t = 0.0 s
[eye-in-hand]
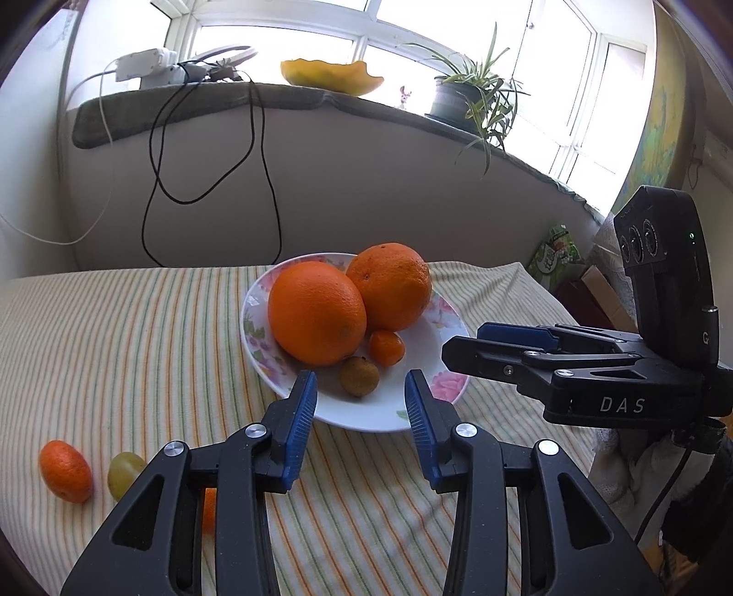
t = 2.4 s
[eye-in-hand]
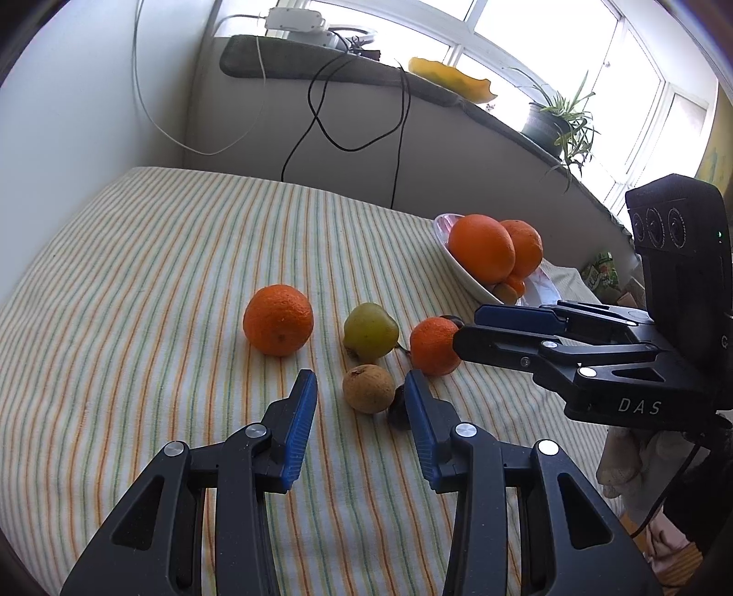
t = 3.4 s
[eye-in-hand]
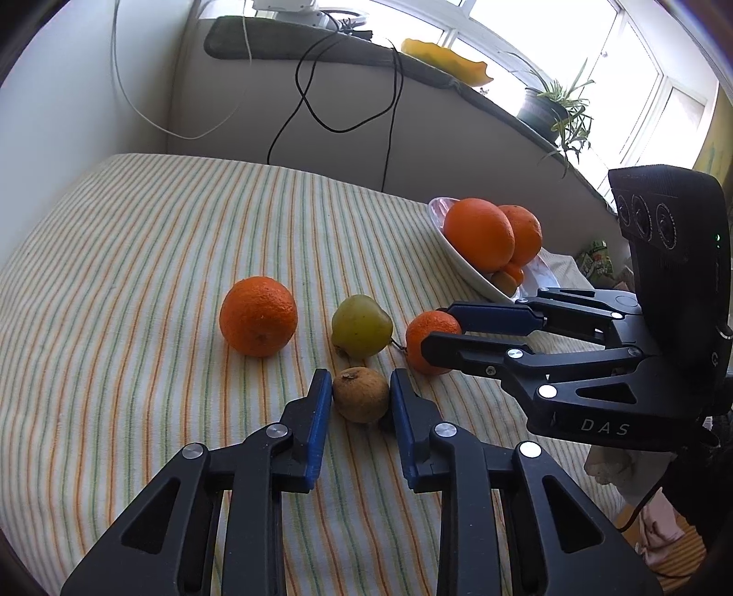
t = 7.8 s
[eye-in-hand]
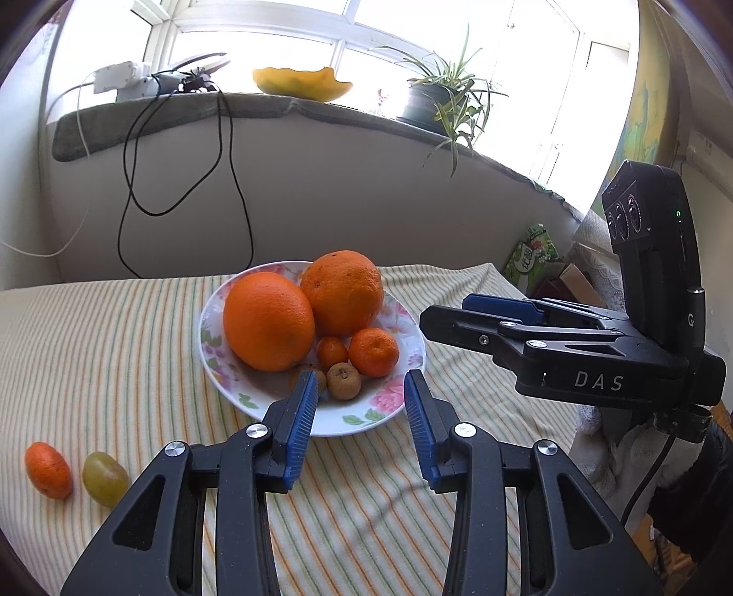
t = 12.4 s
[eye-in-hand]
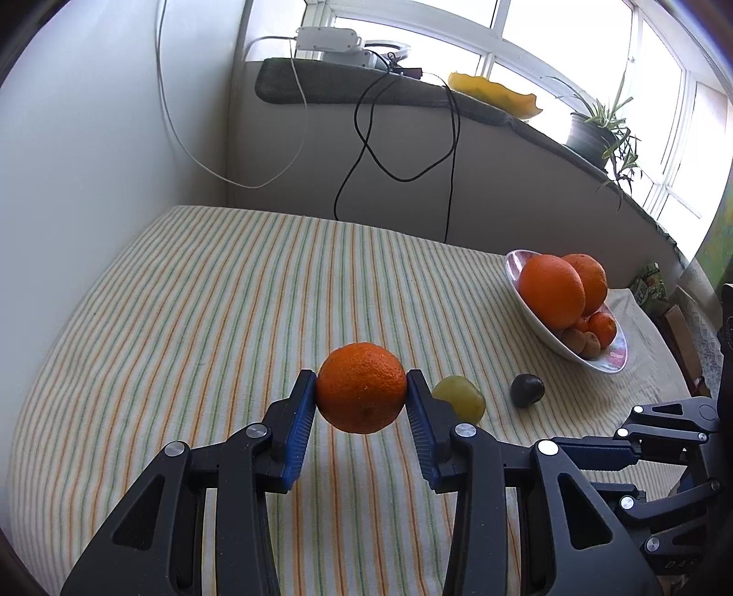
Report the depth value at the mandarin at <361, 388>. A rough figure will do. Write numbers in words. Ten centimetres.
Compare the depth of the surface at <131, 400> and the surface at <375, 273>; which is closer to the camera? The surface at <131, 400>.
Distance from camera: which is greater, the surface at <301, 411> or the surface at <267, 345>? The surface at <267, 345>.
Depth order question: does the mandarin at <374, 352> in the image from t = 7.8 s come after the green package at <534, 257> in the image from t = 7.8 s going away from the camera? Nope.
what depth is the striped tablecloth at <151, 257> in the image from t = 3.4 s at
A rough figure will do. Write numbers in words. Fifteen centimetres.
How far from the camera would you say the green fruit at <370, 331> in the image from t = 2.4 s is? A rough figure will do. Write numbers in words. Sixteen centimetres.
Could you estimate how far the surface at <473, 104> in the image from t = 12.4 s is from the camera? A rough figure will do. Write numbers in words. Thirty-six centimetres.
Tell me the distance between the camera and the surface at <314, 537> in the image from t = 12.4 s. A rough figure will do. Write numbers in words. Ten centimetres.
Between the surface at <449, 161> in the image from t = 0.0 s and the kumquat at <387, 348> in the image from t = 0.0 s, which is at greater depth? The surface at <449, 161> in the image from t = 0.0 s.
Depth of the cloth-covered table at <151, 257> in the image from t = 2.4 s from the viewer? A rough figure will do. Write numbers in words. Sixteen centimetres.
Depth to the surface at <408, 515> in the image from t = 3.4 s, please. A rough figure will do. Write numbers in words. Ten centimetres.
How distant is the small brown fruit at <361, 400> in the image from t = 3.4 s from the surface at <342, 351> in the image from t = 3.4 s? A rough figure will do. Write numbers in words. Four centimetres.
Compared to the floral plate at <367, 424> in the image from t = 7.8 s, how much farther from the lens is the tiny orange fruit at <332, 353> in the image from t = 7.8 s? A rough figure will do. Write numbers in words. Five centimetres.
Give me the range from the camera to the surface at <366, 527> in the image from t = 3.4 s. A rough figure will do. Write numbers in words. Nine centimetres.
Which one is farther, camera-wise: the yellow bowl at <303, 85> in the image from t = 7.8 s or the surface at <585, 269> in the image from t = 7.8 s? The surface at <585, 269> in the image from t = 7.8 s.
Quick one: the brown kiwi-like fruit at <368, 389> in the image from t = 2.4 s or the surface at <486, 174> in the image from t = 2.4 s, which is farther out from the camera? The surface at <486, 174> in the image from t = 2.4 s.
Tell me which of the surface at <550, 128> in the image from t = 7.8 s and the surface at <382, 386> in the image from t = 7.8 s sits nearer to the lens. The surface at <382, 386> in the image from t = 7.8 s.
